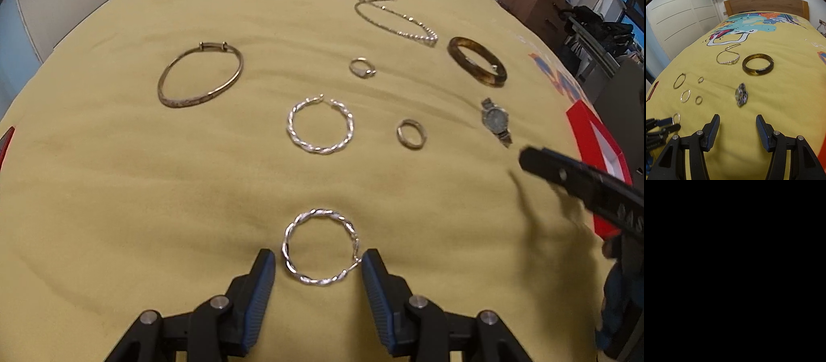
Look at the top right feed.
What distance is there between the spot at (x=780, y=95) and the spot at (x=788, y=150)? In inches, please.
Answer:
3.7in
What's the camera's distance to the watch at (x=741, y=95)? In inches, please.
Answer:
6.1in
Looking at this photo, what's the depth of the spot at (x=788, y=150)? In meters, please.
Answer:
0.081m
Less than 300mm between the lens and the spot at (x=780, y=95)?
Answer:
Yep
